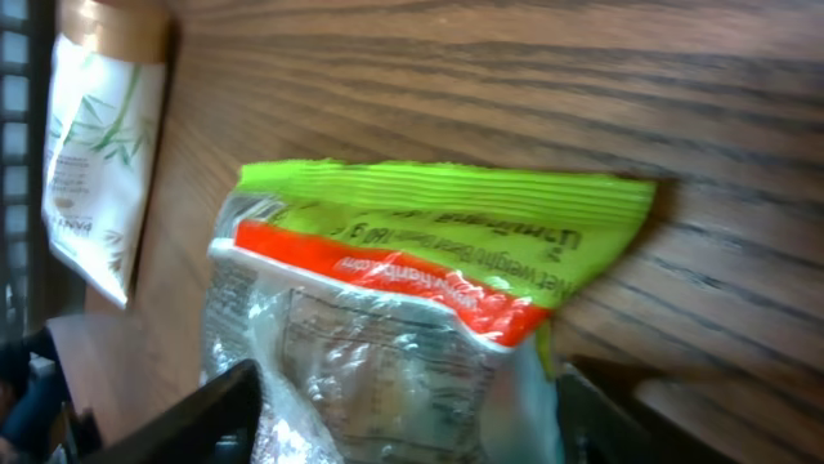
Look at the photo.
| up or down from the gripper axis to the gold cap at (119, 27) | up |
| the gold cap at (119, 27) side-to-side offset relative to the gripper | 149 mm to the left |
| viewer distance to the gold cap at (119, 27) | 211 mm |
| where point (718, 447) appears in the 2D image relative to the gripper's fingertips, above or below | below |
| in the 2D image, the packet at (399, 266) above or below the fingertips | above |
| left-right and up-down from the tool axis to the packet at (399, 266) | 2 mm to the left, 24 mm up |
